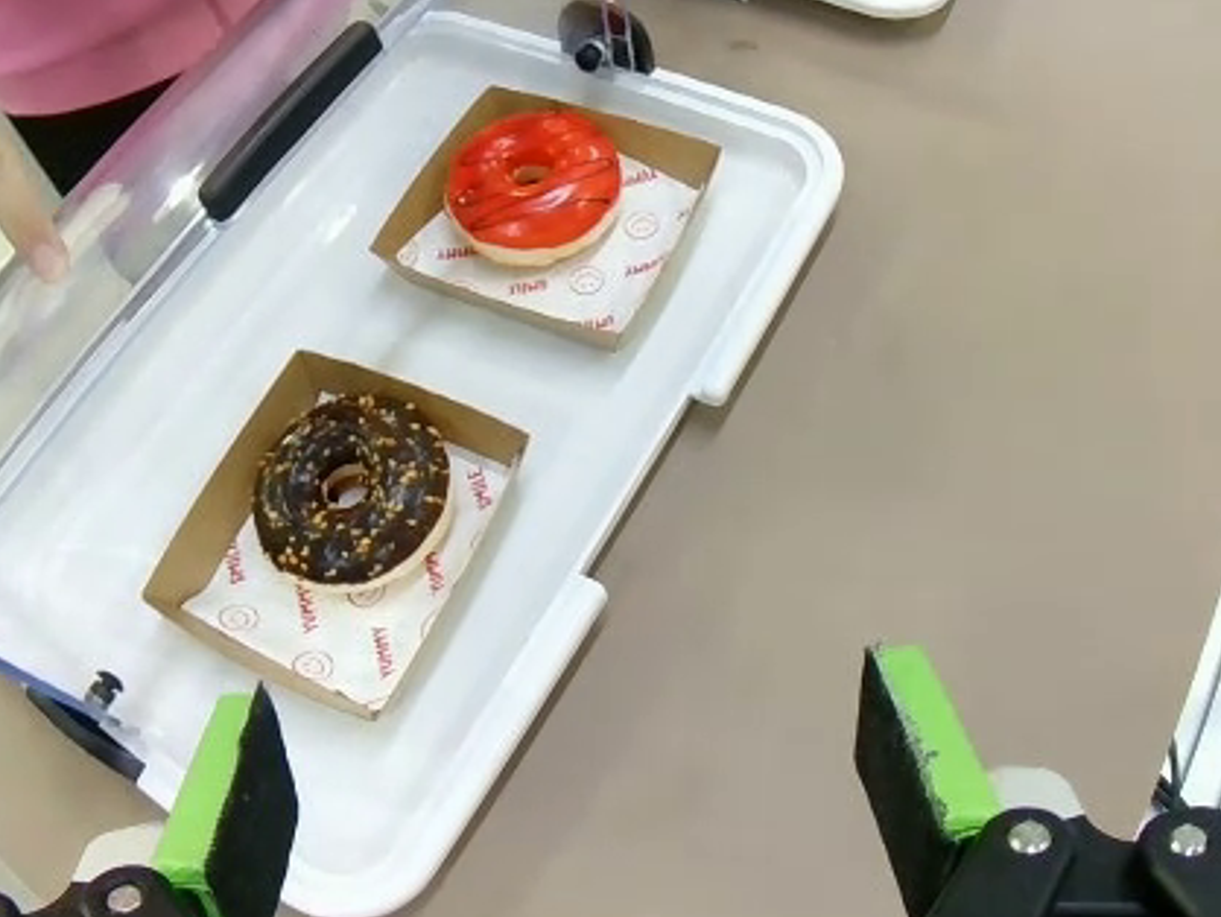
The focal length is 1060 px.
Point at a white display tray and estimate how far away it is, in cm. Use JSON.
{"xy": [48, 559], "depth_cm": 49.6}
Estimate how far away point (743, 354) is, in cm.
47.7
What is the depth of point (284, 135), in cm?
35.6
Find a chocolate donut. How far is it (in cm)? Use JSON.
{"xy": [351, 497], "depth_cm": 45.9}
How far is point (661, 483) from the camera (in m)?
0.48
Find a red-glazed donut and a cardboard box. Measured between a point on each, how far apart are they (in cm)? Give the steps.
Red-glazed donut: at (533, 185), depth ≈ 53.5 cm
Cardboard box: at (676, 156), depth ≈ 54.8 cm
Gap across the image ≈ 7.8 cm
Depth gap = 54.8 - 53.5 = 1.3 cm
Total distance = sqrt(gap across the image^2 + depth gap^2) = sqrt(7.8^2 + 1.3^2) = 7.9 cm
